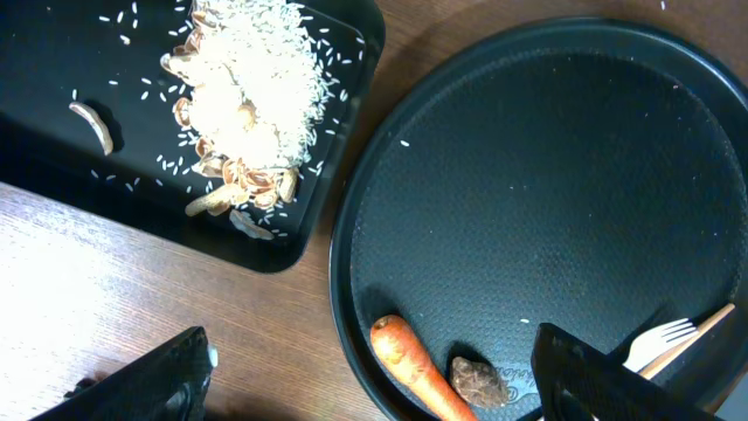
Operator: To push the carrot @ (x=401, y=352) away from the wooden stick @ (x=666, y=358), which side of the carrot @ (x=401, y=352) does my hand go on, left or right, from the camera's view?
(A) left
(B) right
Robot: (B) right
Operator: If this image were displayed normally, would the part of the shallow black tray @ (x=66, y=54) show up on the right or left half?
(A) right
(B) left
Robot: (B) left
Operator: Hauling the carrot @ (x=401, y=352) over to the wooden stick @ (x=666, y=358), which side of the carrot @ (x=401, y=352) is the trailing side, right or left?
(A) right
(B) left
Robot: (B) left
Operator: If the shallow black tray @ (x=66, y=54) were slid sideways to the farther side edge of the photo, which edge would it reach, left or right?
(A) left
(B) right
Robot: (B) right
